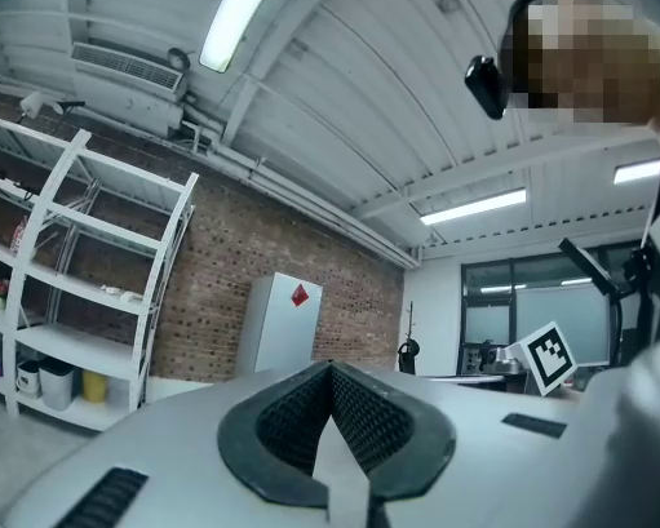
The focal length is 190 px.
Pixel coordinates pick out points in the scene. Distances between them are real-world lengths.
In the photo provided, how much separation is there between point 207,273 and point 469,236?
407.8 centimetres

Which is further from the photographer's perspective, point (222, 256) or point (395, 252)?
point (395, 252)

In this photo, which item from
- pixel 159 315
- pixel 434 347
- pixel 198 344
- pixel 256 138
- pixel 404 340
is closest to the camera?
pixel 159 315

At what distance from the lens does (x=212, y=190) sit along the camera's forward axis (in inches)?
73.05

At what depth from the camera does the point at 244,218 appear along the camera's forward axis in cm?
207.0

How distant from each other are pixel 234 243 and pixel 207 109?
1453 mm

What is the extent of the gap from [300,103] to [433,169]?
5.078 ft

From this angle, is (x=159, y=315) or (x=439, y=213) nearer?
(x=159, y=315)

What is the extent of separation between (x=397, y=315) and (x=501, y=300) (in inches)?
80.23

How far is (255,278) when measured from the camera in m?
2.08

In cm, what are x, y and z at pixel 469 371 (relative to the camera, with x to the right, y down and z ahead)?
(251.3, 191.3, 280.0)

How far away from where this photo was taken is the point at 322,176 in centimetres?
238.8

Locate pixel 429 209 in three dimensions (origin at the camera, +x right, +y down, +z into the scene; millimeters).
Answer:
(1454, -797, 2633)

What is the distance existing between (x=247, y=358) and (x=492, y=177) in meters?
3.21

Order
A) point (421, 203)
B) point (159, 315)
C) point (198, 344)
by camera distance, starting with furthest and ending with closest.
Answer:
point (421, 203)
point (198, 344)
point (159, 315)

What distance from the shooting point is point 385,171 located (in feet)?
6.99

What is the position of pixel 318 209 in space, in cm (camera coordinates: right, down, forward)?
(-14.6, -69.2, 242.5)

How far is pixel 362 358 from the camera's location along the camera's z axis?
302.7 centimetres

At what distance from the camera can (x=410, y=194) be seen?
2.21 m

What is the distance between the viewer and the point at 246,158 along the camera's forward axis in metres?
1.69

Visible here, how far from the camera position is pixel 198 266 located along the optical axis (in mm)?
1697

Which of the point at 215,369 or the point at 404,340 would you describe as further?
the point at 404,340

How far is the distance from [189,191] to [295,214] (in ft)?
4.85
